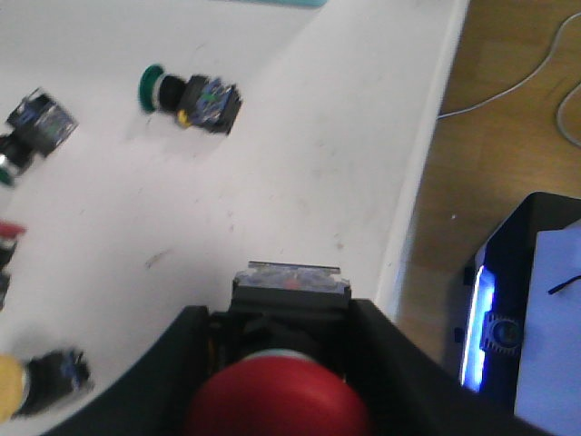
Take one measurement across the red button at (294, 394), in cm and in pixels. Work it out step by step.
Physical span ≈ 2.7 cm
Edges: (196, 394), (357, 394)
Span in pixels = 357 - 196 = 161 px
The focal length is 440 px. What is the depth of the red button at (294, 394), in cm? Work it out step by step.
Distance from the camera = focal length × physical span / span in pixels = 440 × 2.7 / 161 = 7.4 cm
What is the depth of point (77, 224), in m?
0.364
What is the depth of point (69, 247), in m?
0.359
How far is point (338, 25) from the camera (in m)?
0.377
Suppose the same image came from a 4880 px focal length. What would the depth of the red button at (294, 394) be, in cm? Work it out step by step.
Distance from the camera = focal length × physical span / span in pixels = 4880 × 2.7 / 161 = 81.8 cm
